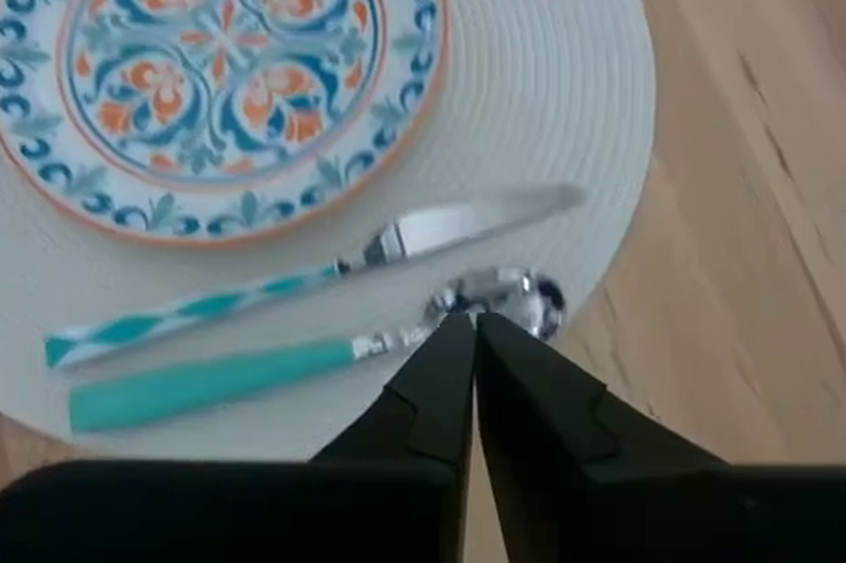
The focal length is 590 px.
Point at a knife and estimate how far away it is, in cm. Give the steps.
Pixel: (429, 230)
Endpoints: (46, 350), (571, 186)
Apparent size = sqrt((571 - 46)**2 + (350 - 186)**2) = 550 px
True size ~ 22.5 cm
Depth = focal length * true size / apparent size = 590 * 22.5 / 550 = 24.1 cm
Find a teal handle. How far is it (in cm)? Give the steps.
Pixel: (129, 400)
Endpoints: (70, 414), (352, 353)
Apparent size = sqrt((352 - 70)**2 + (414 - 353)**2) = 289 px
True size ~ 10.8 cm
Depth = focal length * true size / apparent size = 590 * 10.8 / 289 = 22.0 cm
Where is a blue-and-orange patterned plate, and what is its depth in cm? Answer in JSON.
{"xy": [212, 68], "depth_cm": 26.7}
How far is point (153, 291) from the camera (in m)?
0.24
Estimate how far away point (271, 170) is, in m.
0.25
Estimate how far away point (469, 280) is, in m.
0.24
